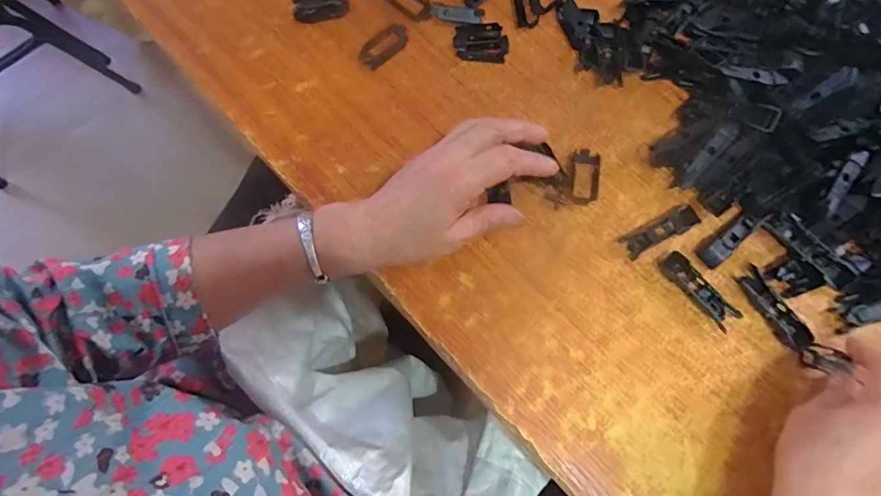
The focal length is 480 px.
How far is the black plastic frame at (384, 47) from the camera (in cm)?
44.5
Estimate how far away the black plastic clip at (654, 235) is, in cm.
38.6
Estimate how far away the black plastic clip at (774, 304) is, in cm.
36.6
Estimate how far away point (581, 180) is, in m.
0.400
